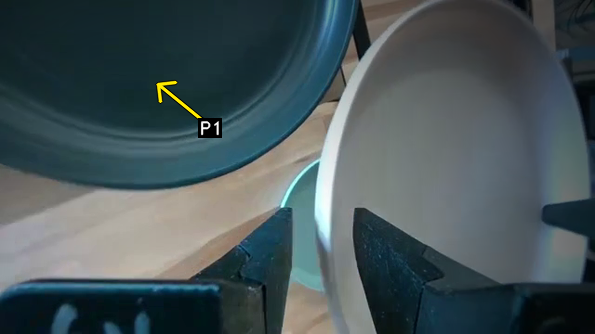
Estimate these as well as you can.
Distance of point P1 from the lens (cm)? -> about 13.6 centimeters
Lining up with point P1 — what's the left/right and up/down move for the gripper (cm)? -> left by 7.4 centimeters, up by 4.6 centimeters
